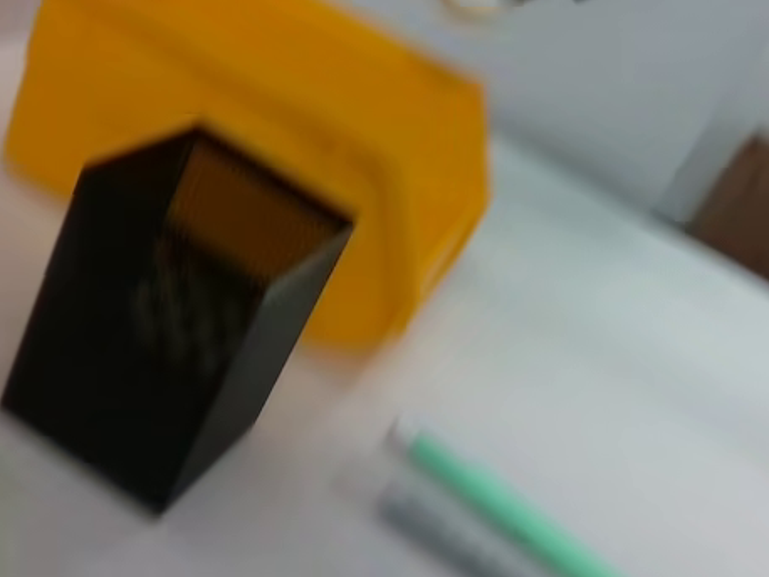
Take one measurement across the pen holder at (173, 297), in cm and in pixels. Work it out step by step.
Real size ≈ 12.2 cm
Edges: (82, 461), (243, 153)
Size in the image = sqrt((243 - 82)^2 + (461 - 153)^2) = 348 px
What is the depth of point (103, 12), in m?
0.438
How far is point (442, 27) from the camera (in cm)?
84.7
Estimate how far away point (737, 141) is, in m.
2.617
